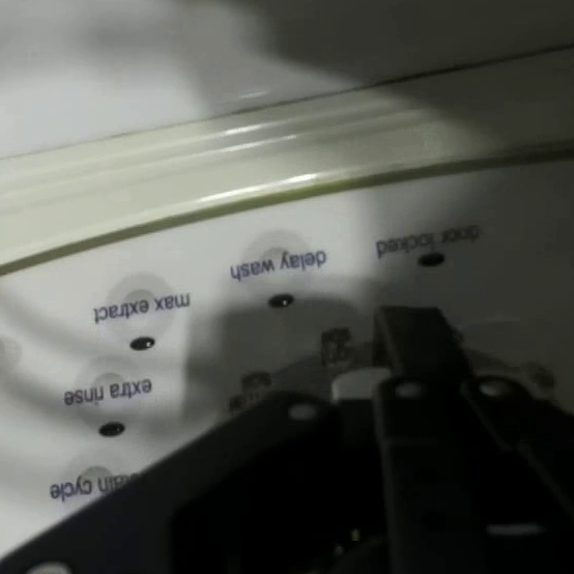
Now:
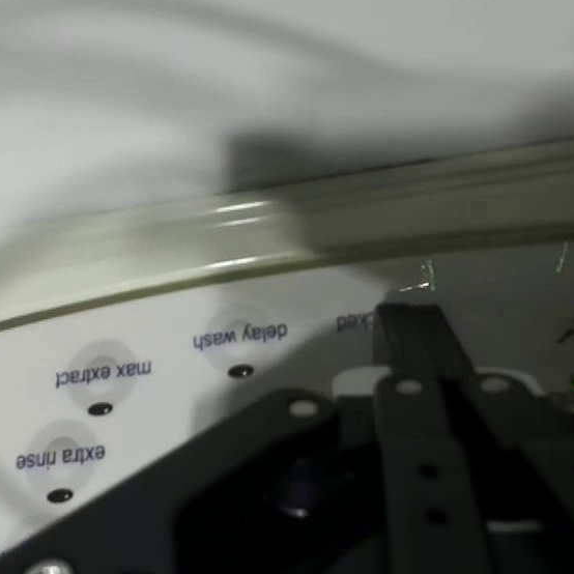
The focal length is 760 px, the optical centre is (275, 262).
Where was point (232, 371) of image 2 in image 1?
[273, 301]
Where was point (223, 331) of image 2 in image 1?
[260, 260]
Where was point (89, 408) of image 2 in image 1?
[131, 343]
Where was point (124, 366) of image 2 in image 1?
[162, 299]
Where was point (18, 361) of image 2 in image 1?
[52, 297]
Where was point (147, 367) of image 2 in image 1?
[186, 299]
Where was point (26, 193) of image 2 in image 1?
[40, 119]
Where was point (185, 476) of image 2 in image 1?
on the gripper
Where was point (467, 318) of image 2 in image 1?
[510, 239]
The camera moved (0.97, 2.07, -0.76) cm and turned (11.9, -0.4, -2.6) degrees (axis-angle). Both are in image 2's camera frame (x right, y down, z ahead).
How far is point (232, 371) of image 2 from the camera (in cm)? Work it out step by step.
Same point in image 1: (273, 301)
Lens distortion: small
With the camera's turn undone = (273, 301) rotated by (-11.9, 0.4, 2.6) degrees = (273, 463)
Shift in y = 463 - 371 = 92 px
Pixels from centre = 463 - 262 = 201 px
Depth = (focal length · move down - pixels from centre · move ahead) / shift = (760 · 2.07 - 201 · (-0.76)) / 92 = (1573.2 - (-152.76)) / 92 = 1725.96 / 92 = 18.8 cm
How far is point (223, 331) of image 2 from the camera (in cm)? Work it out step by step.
Same point in image 1: (260, 260)
Lens distortion: small
With the camera's turn undone = (260, 260) rotated by (-11.9, 0.4, 2.6) degrees = (262, 419)
Shift in y = 419 - 331 = 88 px
Pixels from centre = 419 - 262 = 157 px
Depth = (focal length · move down - pixels from centre · move ahead) / shift = (760 · 2.07 - 157 · (-0.76)) / 88 = (1573.2 - (-119.32)) / 88 = 1692.52 / 88 = 19.2 cm
